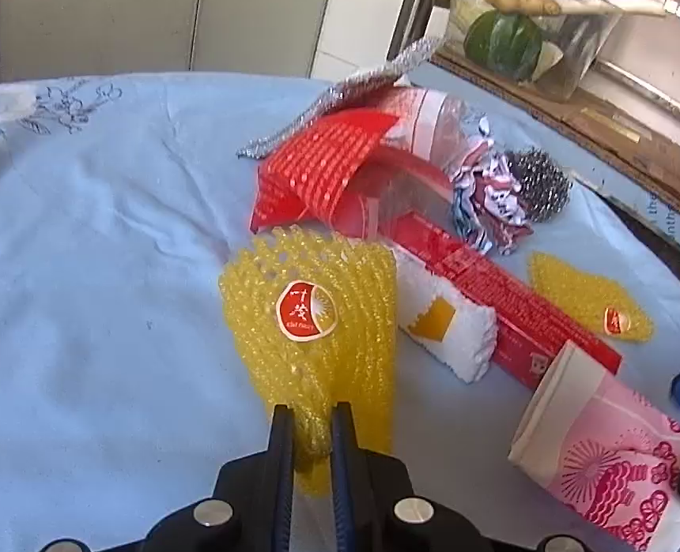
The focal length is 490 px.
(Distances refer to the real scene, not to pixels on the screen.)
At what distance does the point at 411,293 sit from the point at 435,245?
0.142 feet

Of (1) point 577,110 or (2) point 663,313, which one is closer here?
(2) point 663,313

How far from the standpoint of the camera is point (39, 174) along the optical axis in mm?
242

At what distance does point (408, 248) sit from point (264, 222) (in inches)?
2.81

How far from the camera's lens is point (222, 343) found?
187 mm

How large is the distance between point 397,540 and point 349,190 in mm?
145

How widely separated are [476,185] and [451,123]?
4.6cm

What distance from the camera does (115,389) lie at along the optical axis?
0.512 feet

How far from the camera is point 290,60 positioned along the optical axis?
3.546 ft

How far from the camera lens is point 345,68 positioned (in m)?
1.111

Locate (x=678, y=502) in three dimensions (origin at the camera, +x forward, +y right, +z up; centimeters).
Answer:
(12.8, 12.2, -7.8)

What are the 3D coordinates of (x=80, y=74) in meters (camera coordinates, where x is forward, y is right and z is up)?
(0.693, -0.435, 0.350)

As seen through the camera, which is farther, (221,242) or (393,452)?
(221,242)

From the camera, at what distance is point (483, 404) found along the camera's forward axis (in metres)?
0.196

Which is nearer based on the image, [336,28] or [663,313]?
[663,313]

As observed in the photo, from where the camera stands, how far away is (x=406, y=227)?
0.244 m

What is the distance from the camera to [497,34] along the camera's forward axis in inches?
19.80
